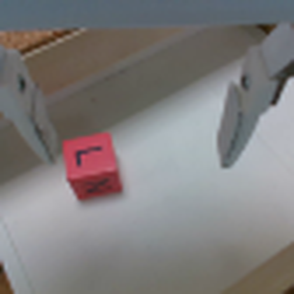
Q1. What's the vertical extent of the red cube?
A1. 3.4 cm

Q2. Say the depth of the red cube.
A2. 25.7 cm

